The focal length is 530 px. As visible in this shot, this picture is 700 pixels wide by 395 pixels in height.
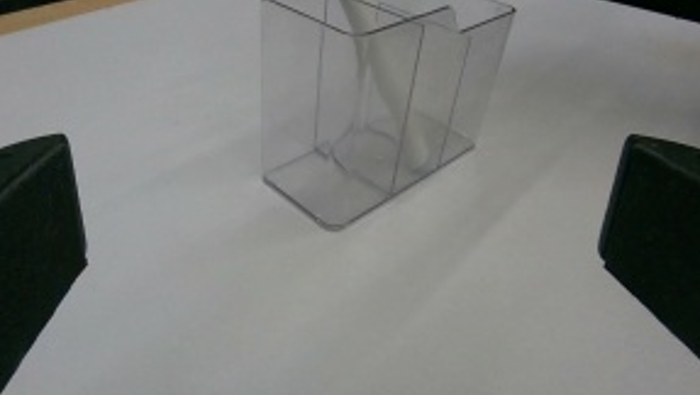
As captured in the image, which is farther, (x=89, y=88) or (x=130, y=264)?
(x=89, y=88)

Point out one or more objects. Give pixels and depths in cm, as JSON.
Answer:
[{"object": "white pen", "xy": [359, 18], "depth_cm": 27.0}]

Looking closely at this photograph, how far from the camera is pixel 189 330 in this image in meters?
0.211

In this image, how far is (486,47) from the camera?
0.911ft

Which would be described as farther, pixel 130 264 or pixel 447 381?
pixel 130 264

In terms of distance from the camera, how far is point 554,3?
0.570 meters

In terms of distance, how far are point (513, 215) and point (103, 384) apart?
0.690 ft

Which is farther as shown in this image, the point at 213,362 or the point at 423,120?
the point at 423,120

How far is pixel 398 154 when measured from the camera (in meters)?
0.269

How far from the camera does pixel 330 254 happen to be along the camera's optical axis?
25.2 cm

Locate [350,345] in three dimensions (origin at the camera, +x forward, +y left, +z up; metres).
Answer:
(0.214, 0.000, -0.059)

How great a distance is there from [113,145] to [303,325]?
0.171 m

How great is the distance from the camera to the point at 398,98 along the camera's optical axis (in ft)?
0.791

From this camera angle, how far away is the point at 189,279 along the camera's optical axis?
0.761 ft

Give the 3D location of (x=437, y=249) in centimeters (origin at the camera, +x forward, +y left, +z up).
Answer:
(26.3, -4.2, -2.5)

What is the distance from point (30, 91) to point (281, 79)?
0.215 meters

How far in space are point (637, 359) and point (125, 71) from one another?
357 millimetres

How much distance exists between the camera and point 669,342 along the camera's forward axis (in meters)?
0.232
